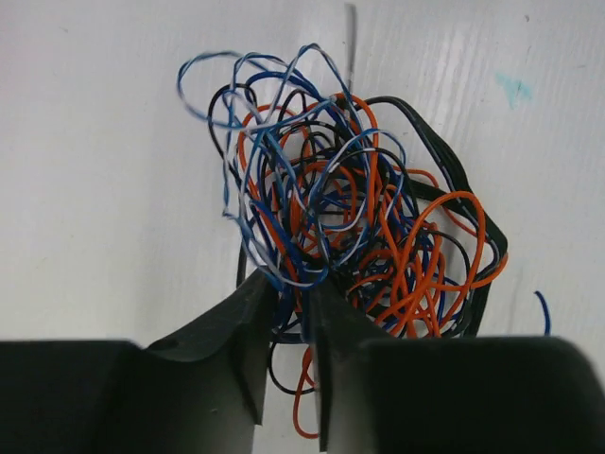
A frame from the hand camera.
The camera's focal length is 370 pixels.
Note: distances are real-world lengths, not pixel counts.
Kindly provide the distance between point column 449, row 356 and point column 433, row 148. Around 14.4 cm
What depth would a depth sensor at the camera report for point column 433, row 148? Around 16.2 cm
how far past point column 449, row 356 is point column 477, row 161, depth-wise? Around 13.4 cm
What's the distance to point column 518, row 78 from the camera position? Around 16.2 cm
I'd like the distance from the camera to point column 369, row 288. Around 14.7 cm
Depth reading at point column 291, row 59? Around 16.7 cm
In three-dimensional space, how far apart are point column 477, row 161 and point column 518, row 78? Around 3.9 cm
